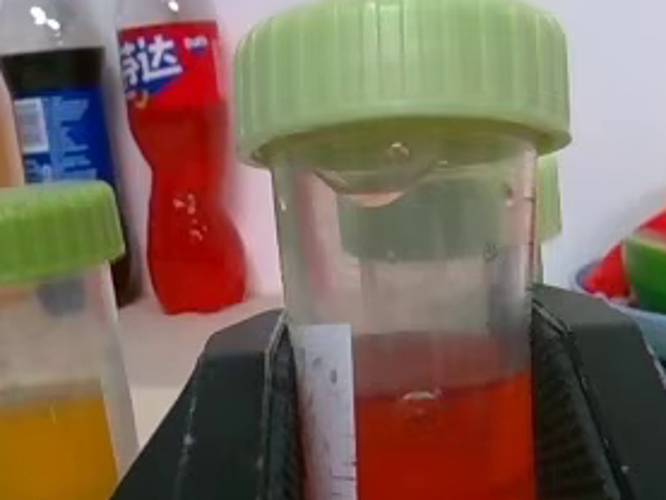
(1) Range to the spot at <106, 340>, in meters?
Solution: 0.161 meters
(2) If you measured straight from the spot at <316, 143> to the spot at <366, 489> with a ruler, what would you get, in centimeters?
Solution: 3.2 centimeters
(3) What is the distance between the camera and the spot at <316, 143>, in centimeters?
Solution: 8.5 centimeters
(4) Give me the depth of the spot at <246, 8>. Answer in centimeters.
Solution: 62.0 centimeters
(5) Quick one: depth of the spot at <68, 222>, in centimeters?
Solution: 15.0 centimeters
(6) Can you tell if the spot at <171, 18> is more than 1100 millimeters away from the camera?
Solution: No
